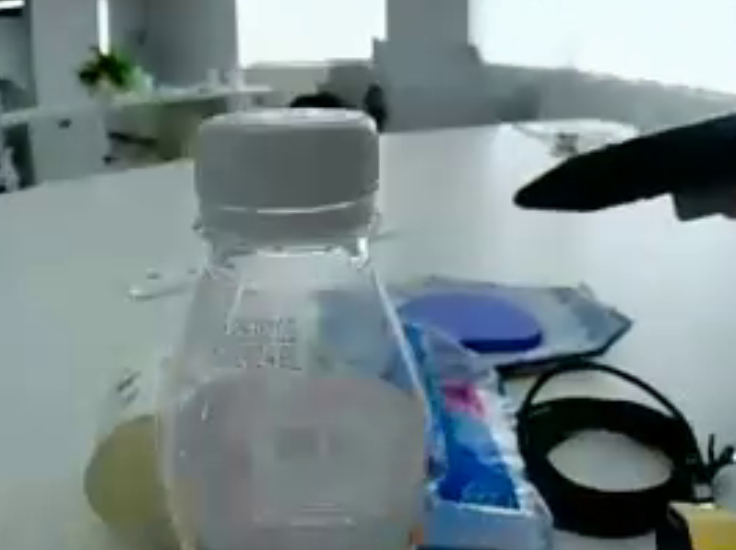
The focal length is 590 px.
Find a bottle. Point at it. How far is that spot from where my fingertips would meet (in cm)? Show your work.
Where the fingertips would meet: pixel (293, 498), depth ≈ 12.4 cm
Bottle: pixel (291, 407), depth ≈ 9.3 cm
Ahead = object depth - fingertip depth = 9.3 - 12.4 = -3.1 cm
Right of the fingertips ≈ 0.0 cm
Down from the fingertips ≈ -2.9 cm
Straight-line distance = √(ahead² + right² + down²) = √((-3.1)² + 0.0² + (-2.9)²) = 4.2 cm
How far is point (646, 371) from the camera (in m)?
0.34
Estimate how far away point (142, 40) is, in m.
5.70
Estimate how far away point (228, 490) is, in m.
0.10
